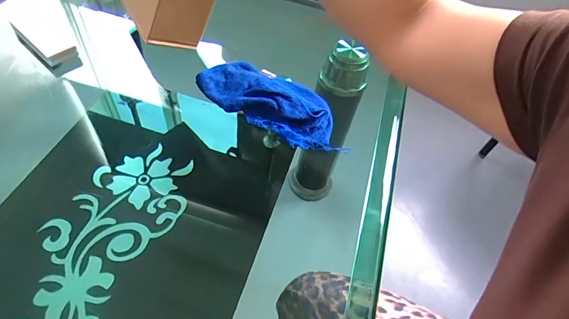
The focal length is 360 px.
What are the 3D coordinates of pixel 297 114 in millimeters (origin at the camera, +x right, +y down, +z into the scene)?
(17, -61, 483)

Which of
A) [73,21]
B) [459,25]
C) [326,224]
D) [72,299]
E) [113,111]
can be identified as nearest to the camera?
[459,25]

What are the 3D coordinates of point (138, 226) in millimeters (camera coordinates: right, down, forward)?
(-226, 103, 546)

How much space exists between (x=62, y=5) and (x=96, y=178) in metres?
2.08

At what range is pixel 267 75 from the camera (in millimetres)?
528

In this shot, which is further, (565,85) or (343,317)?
(343,317)

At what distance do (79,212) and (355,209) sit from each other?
1.813 feet

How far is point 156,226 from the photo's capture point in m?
0.56

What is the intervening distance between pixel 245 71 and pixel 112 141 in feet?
6.47

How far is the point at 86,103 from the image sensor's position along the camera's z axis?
245.2 centimetres

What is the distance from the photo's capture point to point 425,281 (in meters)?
0.87

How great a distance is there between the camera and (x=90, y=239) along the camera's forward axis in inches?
20.80

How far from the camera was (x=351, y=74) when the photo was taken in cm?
62.2

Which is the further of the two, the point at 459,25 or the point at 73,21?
the point at 73,21

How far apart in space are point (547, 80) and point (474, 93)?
0.05 m

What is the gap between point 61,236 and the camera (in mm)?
525

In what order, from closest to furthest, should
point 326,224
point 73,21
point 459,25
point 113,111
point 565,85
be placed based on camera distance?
point 565,85
point 459,25
point 326,224
point 73,21
point 113,111

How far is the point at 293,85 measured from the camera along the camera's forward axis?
20.52 inches

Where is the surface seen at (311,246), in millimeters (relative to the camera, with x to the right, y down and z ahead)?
(62, 206, 864)

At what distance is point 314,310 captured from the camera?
525 mm

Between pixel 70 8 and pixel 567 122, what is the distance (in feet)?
8.54

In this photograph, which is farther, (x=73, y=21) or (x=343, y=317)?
(x=73, y=21)

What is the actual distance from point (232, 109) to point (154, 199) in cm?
21.7
